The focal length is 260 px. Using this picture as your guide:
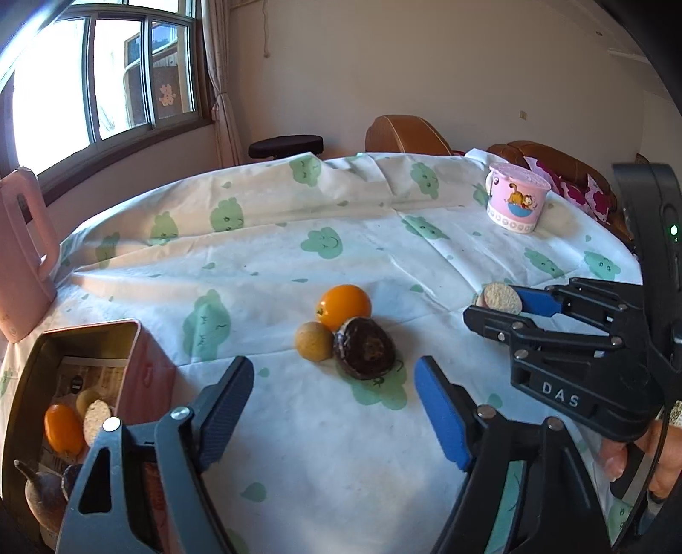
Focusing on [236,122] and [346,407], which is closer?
[346,407]

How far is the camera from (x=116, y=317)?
19.4 centimetres

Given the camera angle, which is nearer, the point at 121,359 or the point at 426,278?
the point at 121,359

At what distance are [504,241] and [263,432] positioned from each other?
34.1 cm

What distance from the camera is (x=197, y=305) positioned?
0.20 meters

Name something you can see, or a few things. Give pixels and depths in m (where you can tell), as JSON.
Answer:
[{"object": "small tan round fruit", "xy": [314, 341], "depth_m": 0.158}, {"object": "pink open tin box", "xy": [75, 380]}, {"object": "orange fruit", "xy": [343, 306], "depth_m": 0.167}, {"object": "dark brown fruit", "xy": [365, 347], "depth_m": 0.148}]

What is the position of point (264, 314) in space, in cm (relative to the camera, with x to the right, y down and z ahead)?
(-5.4, 1.8, 19.8)

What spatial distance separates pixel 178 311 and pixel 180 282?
0.126 ft

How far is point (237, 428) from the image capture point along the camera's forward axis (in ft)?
0.43

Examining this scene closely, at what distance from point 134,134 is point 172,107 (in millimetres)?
526

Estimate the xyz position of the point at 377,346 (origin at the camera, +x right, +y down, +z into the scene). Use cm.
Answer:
(2.6, 3.3, 15.1)

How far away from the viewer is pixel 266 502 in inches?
3.85

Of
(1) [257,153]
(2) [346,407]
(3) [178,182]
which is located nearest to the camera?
(2) [346,407]

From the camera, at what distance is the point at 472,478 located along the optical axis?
0.04m

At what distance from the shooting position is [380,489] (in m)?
0.10

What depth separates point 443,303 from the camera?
20.3 cm

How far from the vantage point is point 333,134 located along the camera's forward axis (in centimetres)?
206.8

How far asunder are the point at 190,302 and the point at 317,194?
20.5 centimetres
